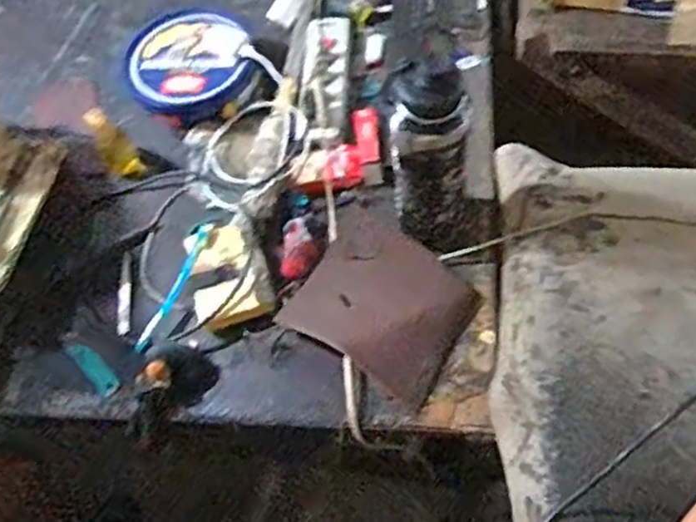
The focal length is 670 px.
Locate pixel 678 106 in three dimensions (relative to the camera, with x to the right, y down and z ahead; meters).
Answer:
(0.591, -0.275, 1.163)

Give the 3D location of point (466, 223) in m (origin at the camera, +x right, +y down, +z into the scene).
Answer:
(0.155, -0.050, 0.867)

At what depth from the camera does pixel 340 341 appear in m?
0.806

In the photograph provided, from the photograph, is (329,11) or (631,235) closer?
(631,235)

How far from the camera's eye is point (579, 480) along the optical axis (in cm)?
66.2

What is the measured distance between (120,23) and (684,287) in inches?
38.91

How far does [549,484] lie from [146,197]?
26.15 inches

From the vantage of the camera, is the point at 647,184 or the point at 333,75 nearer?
the point at 647,184

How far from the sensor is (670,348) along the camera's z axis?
715 millimetres

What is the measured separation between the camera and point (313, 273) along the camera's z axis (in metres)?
0.856

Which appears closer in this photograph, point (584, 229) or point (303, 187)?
point (584, 229)

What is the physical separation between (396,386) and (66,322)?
43.3cm

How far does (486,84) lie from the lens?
99.2 cm

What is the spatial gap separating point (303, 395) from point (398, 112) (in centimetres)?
34.5

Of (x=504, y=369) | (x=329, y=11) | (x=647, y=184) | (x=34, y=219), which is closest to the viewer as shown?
(x=504, y=369)

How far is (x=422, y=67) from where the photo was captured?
654 mm

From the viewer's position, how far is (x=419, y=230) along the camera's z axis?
84.2 cm

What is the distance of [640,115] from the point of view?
47.02 inches

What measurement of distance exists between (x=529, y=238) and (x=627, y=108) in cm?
50.9

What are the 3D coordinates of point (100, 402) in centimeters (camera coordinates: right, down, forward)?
(-30.1, 17.2, 82.6)

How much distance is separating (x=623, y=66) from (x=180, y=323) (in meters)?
0.789

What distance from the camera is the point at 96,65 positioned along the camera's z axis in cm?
116.3

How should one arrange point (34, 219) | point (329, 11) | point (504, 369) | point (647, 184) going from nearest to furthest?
point (504, 369) → point (647, 184) → point (34, 219) → point (329, 11)
